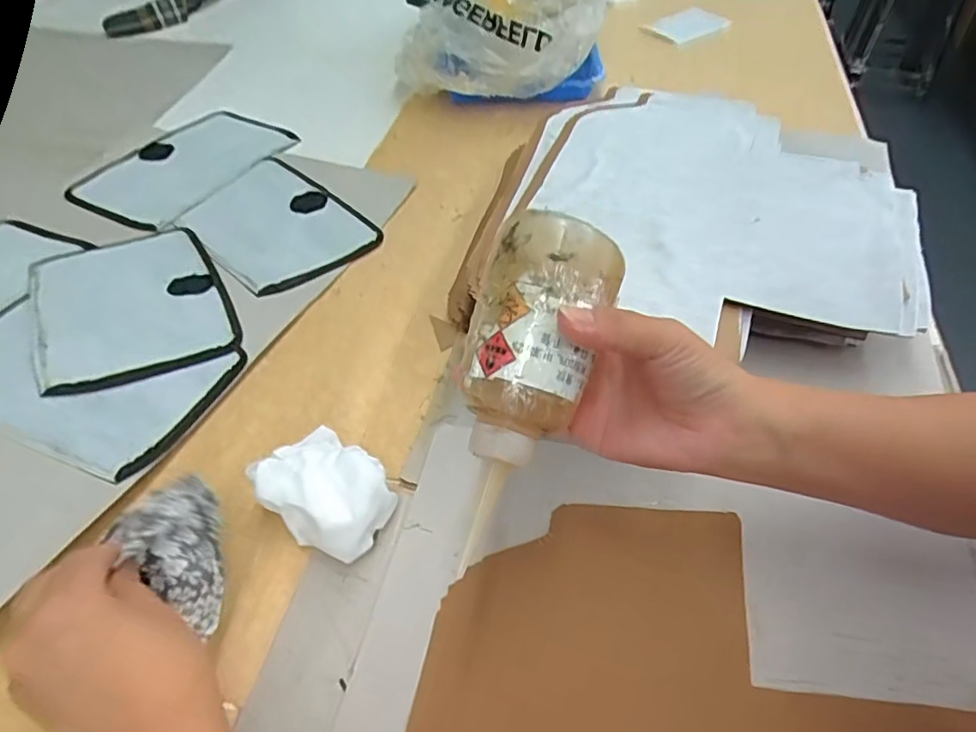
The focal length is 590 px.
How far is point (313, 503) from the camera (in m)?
0.363
